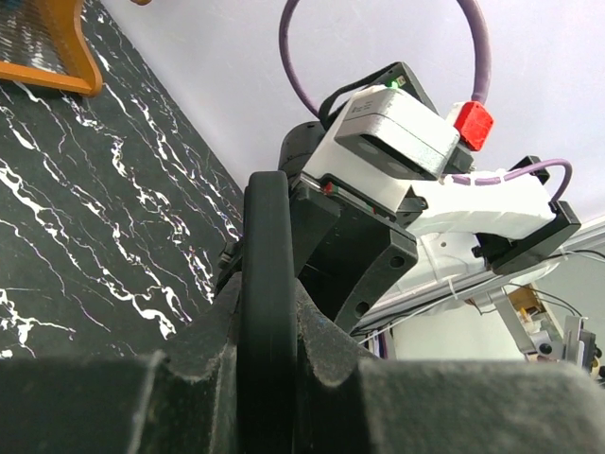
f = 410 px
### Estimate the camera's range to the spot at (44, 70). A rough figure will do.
0.46 m, roughly.

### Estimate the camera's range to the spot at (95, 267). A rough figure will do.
0.43 m, roughly.

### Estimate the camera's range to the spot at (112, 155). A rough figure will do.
0.53 m, roughly.

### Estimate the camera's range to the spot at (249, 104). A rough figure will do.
0.76 m, roughly.

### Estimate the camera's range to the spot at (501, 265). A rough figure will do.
0.50 m, roughly.

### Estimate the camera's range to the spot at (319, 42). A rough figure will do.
0.70 m, roughly.

